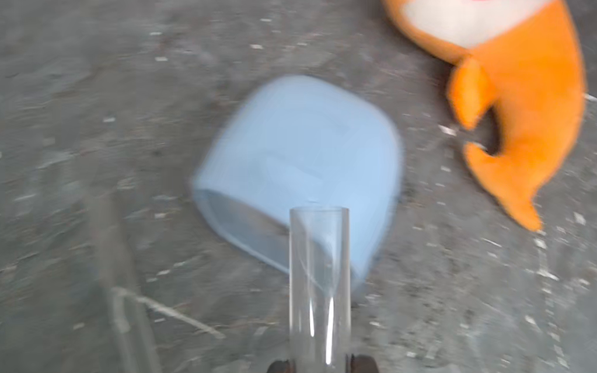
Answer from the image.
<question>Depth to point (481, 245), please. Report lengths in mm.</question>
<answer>Somewhere near 254 mm.</answer>
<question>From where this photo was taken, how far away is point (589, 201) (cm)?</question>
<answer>Looks like 26.6 cm.</answer>
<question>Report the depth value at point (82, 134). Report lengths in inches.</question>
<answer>The camera is 11.0 in from point (82, 134).</answer>
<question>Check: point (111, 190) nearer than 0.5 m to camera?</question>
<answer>Yes.</answer>
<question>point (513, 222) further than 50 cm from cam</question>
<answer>No.</answer>
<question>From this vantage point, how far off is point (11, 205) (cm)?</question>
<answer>It's 26.0 cm away.</answer>
